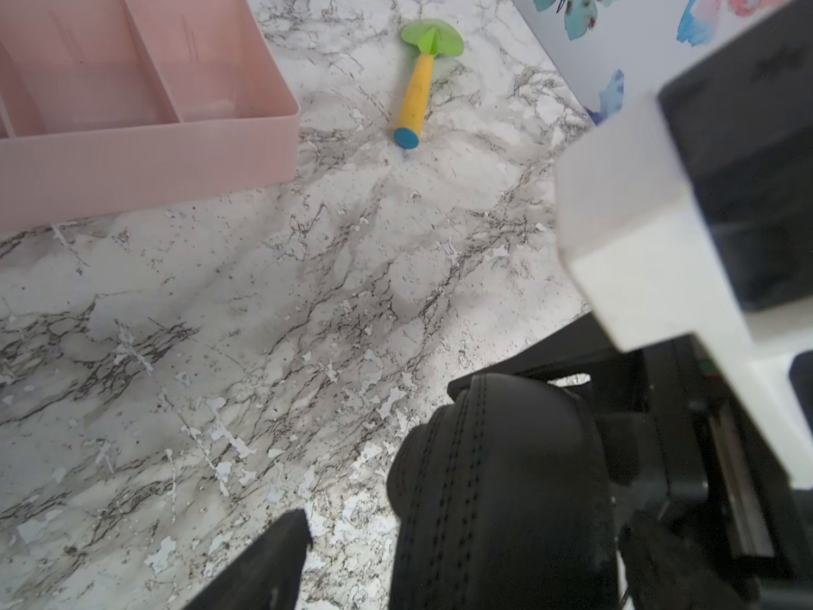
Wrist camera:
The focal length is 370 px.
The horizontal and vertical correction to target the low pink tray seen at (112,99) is 0.253m left and 0.102m up.
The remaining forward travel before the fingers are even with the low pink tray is 0.243m.
